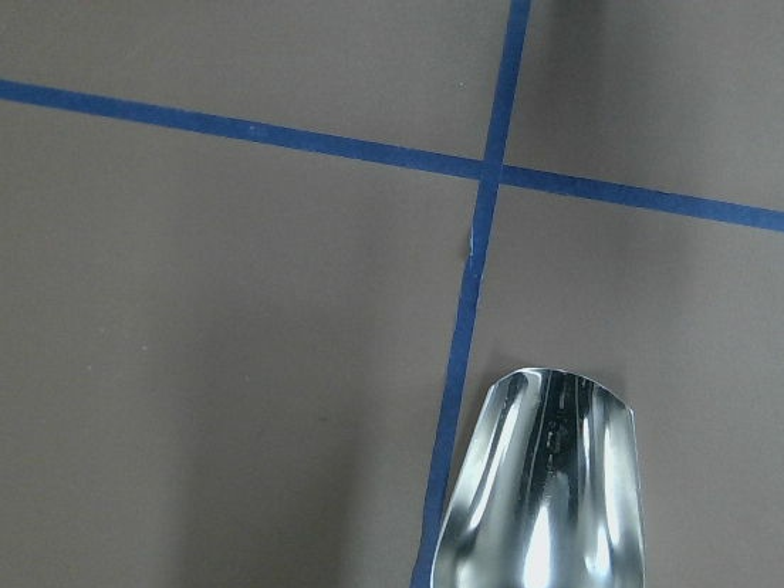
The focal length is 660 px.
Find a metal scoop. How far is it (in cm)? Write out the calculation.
Location: (547, 547)
Opposite edges: (443, 524), (641, 524)
Size in pixels = 641 − 443 = 198 px
Physical size ≈ 9.6 cm
Distance = focal length × physical size ÷ size in pixels = 660 × 9.6 ÷ 198 = 32.0 cm
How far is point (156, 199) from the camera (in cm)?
33.5
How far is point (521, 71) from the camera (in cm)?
33.8
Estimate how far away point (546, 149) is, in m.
0.338
